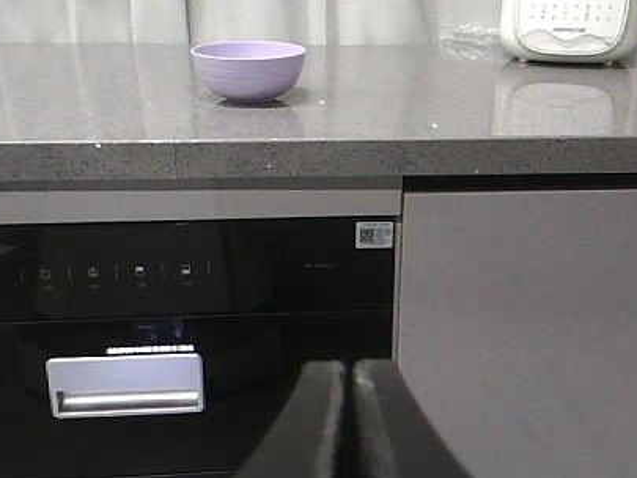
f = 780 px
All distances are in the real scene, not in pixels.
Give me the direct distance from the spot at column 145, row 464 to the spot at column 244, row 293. 9.8 inches
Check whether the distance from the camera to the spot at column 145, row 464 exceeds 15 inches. yes
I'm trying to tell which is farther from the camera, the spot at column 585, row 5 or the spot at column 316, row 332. the spot at column 585, row 5
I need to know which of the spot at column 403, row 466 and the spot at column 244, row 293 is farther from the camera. the spot at column 244, row 293
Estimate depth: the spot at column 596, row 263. 33.1 inches
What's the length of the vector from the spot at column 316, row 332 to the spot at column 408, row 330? 4.0 inches
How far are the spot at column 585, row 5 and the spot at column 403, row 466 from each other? 44.0 inches
